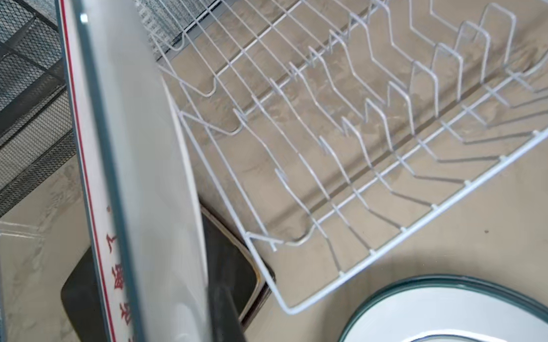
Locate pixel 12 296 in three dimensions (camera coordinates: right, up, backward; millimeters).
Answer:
(-419, -193, -489)

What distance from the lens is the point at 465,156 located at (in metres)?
0.374

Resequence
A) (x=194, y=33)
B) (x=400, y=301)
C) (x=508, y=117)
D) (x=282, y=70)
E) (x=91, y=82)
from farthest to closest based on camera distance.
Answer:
(x=194, y=33)
(x=282, y=70)
(x=508, y=117)
(x=400, y=301)
(x=91, y=82)

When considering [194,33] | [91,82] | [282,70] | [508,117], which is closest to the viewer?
[91,82]

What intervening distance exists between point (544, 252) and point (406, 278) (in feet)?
0.363

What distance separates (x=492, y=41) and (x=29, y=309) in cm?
68.4

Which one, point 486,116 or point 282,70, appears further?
point 282,70

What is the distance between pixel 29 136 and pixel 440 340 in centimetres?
57.6

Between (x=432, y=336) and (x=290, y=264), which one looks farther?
(x=290, y=264)

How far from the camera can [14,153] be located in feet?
1.574

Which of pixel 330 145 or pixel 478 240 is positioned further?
pixel 330 145

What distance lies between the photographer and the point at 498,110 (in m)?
0.375

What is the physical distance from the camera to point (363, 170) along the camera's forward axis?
39.4cm

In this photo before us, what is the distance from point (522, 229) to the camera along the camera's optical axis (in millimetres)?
350

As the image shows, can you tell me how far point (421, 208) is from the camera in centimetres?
37.3

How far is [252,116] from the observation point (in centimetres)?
44.6

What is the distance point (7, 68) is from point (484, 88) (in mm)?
585

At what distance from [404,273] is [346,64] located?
0.223m

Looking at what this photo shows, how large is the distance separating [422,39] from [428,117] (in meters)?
0.090

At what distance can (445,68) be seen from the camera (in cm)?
39.7

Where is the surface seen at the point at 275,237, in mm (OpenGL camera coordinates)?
(-4, -67, -401)

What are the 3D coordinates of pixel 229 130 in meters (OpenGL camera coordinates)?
(-0.064, 0.054, -0.451)

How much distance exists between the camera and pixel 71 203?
50.1 centimetres
